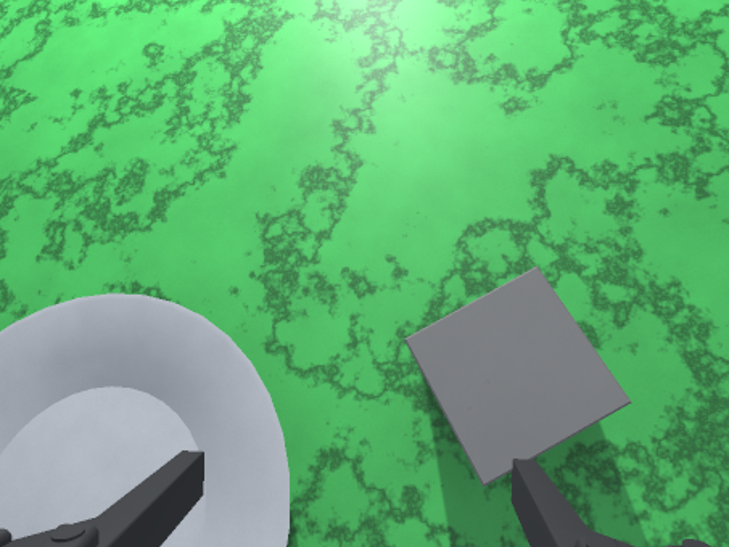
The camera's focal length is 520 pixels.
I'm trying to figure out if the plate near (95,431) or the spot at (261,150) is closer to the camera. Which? The plate near (95,431), I think.
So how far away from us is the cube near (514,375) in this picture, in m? I'd estimate 0.174 meters.
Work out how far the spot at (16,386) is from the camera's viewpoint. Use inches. That's 10.6 inches.
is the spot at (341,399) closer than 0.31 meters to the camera yes
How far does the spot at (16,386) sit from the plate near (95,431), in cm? Around 4.8 centimeters, point to point.
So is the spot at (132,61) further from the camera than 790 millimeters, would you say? no
